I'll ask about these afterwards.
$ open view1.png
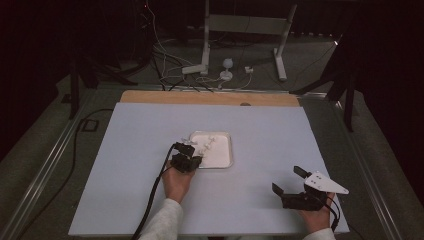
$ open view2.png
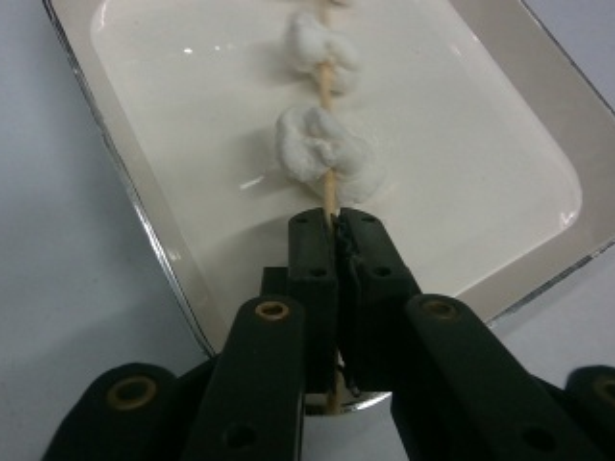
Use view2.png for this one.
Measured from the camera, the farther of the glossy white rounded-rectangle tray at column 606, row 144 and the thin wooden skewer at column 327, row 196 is the glossy white rounded-rectangle tray.
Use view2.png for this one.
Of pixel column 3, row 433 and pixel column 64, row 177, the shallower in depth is pixel column 3, row 433.
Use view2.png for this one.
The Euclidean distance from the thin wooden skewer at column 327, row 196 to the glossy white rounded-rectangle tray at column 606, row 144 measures 105 millimeters.
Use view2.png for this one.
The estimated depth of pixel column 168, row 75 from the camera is 128 millimeters.
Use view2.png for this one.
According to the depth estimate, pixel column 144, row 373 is 60 millimeters from the camera.
